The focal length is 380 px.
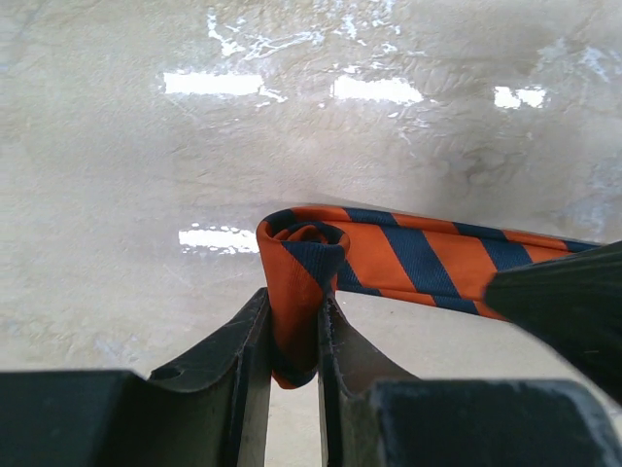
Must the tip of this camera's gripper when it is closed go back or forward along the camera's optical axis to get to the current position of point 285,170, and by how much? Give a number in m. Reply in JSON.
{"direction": "forward", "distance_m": 0.048}

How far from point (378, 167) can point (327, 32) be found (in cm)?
6.9

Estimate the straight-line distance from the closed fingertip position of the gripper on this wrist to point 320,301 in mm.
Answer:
28

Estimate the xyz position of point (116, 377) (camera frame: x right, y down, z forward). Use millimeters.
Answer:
(-20, 14, 38)

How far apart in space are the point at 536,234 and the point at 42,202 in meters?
0.268

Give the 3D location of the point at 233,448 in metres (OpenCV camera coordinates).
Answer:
(-0.017, 0.043, 0.077)

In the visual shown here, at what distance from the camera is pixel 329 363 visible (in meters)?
0.083

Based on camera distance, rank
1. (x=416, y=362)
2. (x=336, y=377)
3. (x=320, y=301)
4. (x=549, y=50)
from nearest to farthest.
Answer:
(x=336, y=377) < (x=320, y=301) < (x=549, y=50) < (x=416, y=362)

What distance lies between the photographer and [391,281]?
0.206 meters

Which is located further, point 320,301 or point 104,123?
point 104,123

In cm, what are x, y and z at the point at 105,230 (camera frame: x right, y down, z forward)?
(-11.5, -0.4, 20.4)

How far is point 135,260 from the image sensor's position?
20.9 centimetres

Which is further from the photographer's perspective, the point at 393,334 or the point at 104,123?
the point at 393,334

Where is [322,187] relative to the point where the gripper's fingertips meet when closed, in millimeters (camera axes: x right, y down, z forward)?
(11, -50, 51)

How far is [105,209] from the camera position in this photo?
0.658 feet

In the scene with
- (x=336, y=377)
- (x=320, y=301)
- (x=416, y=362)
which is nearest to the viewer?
(x=336, y=377)

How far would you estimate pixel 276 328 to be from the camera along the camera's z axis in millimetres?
121

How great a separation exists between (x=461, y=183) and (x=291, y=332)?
5.10 inches

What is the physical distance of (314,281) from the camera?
0.118 metres

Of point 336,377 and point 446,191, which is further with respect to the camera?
point 446,191

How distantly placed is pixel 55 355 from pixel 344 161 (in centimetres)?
20.6

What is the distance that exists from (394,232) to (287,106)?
8.4 centimetres

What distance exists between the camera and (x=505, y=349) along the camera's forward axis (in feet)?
0.749

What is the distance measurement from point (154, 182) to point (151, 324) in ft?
0.274

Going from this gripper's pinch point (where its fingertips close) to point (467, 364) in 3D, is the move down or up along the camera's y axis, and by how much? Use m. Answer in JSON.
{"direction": "down", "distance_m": 0.054}

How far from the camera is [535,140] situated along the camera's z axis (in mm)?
193

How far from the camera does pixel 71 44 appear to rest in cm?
17.8
